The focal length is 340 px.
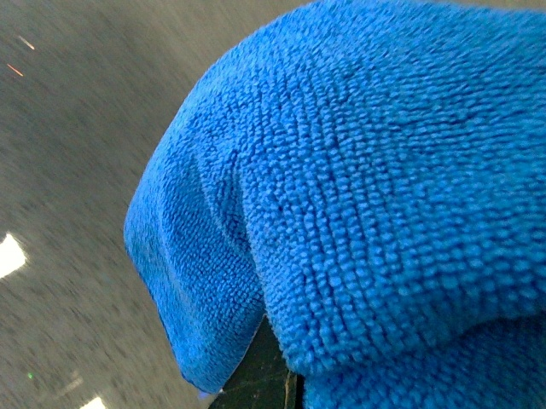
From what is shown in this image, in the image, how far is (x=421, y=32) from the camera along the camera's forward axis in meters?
0.067

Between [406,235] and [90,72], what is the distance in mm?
313

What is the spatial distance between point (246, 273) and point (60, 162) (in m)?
0.235

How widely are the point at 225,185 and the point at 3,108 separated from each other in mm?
289

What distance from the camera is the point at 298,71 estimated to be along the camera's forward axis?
7.0 cm

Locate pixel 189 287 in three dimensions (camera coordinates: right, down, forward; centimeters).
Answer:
(-2.5, 2.4, 10.2)

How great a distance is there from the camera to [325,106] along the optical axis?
0.065 meters

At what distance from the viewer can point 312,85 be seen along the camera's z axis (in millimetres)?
67

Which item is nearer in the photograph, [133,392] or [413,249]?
[413,249]

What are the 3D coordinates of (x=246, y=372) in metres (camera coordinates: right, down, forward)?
(-0.005, 0.031, 0.063)

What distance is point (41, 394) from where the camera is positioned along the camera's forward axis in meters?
0.214

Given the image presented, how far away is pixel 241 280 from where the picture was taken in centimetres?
9.3

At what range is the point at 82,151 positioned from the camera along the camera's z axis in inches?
10.35

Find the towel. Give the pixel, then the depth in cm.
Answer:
[366, 170], 6.0 cm

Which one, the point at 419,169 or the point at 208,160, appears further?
the point at 208,160

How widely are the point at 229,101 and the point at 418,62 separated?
40mm

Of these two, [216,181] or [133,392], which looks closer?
[216,181]

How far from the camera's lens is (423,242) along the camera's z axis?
0.055 metres
